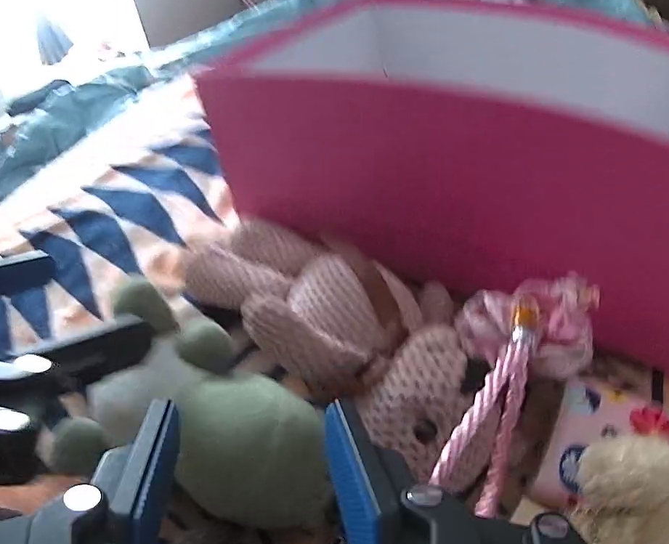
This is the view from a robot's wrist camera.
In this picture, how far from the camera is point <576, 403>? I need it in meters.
0.147 meters
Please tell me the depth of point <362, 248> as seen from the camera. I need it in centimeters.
23.7 centimeters
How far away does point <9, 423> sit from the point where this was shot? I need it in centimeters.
8.3 centimeters
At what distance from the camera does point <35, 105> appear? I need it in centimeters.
180.5 centimeters
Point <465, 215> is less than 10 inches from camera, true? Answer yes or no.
yes
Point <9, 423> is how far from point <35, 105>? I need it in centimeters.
241.0 centimeters
